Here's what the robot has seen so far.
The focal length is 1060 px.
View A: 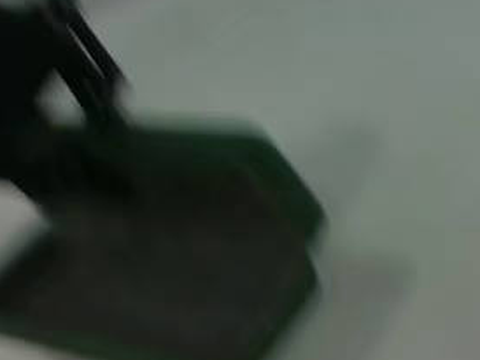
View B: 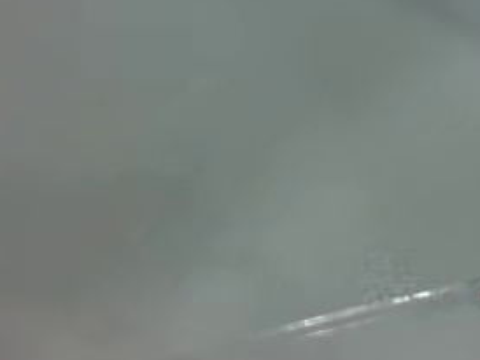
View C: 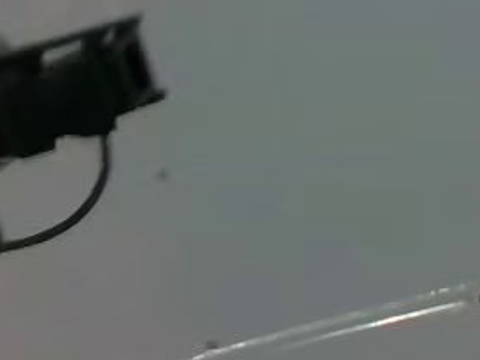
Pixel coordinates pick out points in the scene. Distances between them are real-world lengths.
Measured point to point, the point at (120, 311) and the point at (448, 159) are 29.1 centimetres apart.
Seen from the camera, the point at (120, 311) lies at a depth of 81.5 centimetres.
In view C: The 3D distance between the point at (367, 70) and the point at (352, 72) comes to 1.2 centimetres.
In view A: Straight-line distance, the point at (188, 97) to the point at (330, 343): 23.4 centimetres.
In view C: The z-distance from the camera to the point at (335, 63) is 83.9 centimetres.
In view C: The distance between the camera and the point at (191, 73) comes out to 82.0 centimetres.
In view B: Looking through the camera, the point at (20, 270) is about 42.0 centimetres away.
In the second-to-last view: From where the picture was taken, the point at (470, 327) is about 39.0 centimetres away.
